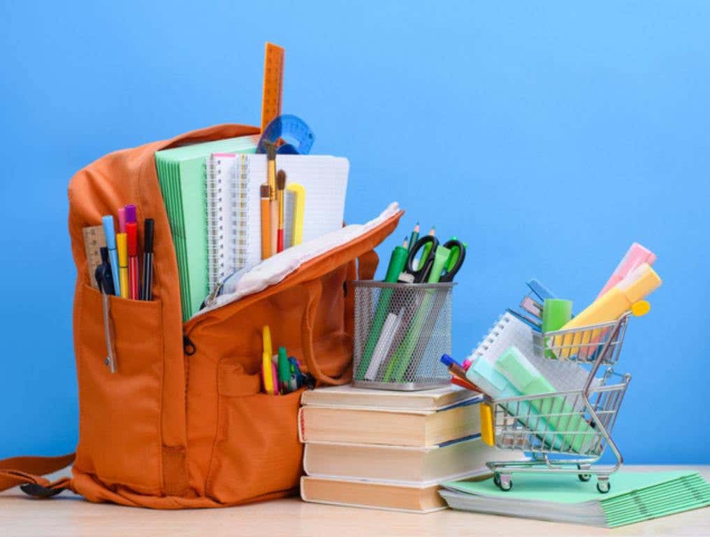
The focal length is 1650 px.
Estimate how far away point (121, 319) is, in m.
1.54
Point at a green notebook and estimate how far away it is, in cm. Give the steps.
Position in the image: (192, 211)
Opposite edges: (184, 320), (196, 144)
Span in pixels = sqrt((196 - 184)**2 + (320 - 144)**2) = 176 px
Real span ~ 16.6 cm
Depth = focal length * real span / span in pixels = 1650 * 16.6 / 176 = 155.6 cm
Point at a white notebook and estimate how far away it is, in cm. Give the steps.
Position in the image: (247, 206)
Opposite edges: (208, 233), (349, 166)
Span in pixels = sqrt((349 - 208)**2 + (233 - 166)**2) = 156 px
Real span ~ 14.8 cm
Depth = focal length * real span / span in pixels = 1650 * 14.8 / 156 = 156.5 cm
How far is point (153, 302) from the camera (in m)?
1.52
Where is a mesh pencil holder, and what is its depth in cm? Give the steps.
Position in the image: (401, 334)
Opposite edges: (391, 389), (411, 283)
Span in pixels = sqrt((411 - 391)**2 + (389 - 283)**2) = 108 px
Real span ~ 10.4 cm
Depth = focal length * real span / span in pixels = 1650 * 10.4 / 108 = 158.9 cm
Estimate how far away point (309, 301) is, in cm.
156.3
